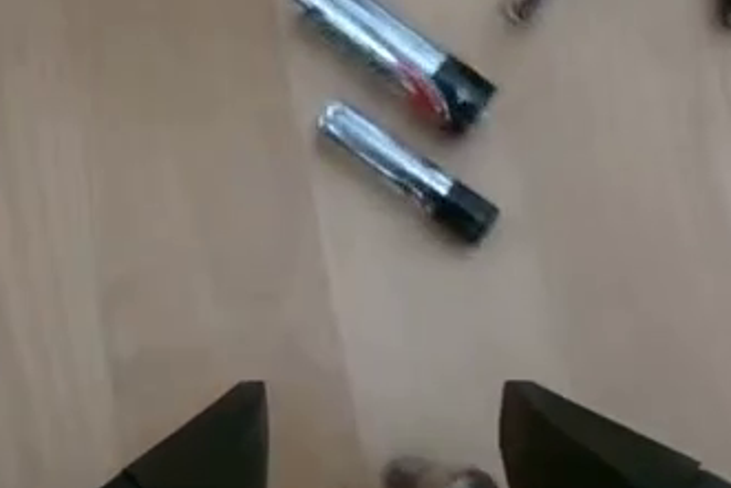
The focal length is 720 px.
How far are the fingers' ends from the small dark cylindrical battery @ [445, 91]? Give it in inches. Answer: 2.9 inches
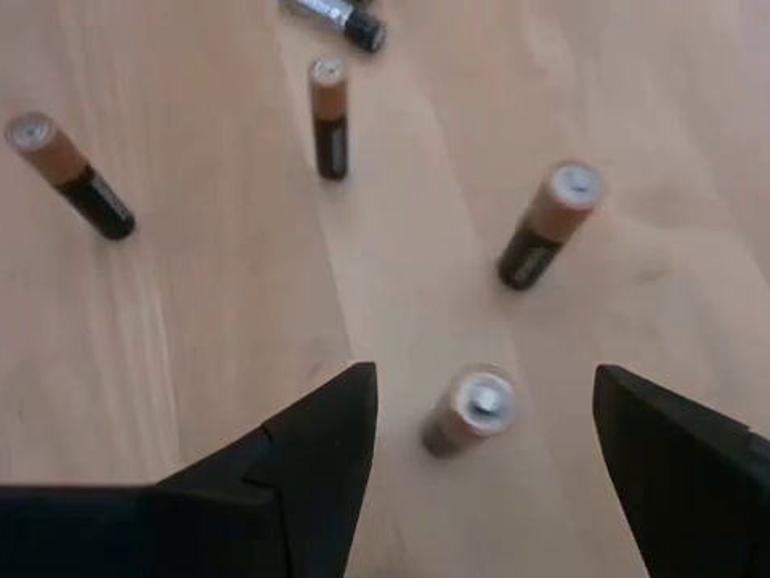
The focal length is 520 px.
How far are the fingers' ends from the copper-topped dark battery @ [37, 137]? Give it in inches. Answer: 4.4 inches
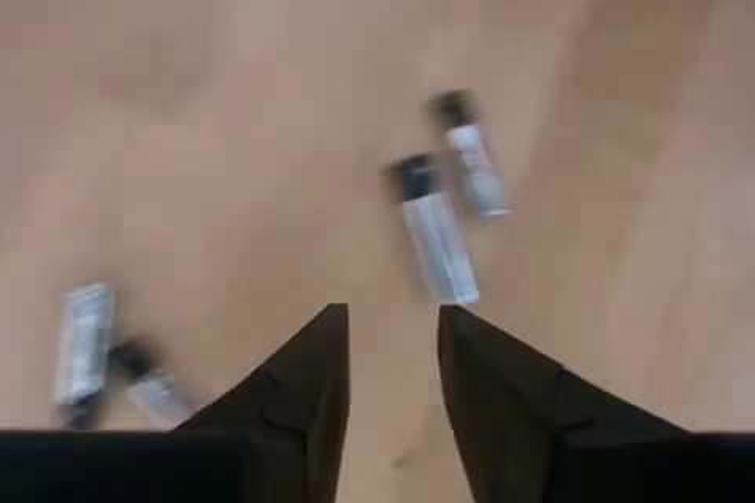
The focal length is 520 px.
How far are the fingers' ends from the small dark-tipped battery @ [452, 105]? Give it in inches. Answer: 3.4 inches
